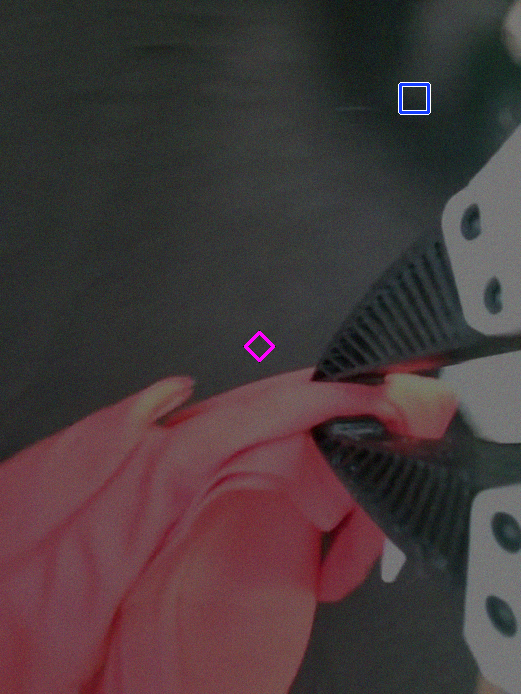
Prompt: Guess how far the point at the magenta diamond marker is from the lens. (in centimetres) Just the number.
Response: 21.8

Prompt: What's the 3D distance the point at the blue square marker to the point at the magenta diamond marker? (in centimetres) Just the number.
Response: 13.5

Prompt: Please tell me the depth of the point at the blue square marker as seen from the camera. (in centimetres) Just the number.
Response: 22.6

